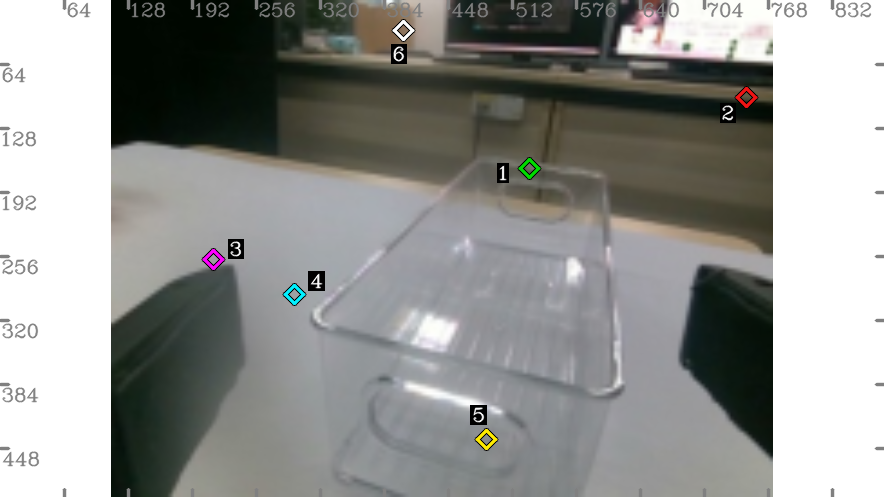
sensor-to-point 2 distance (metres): 1.011
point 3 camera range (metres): 0.332
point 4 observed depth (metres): 0.296
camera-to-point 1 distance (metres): 0.359
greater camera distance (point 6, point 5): point 6
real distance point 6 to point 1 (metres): 4.232
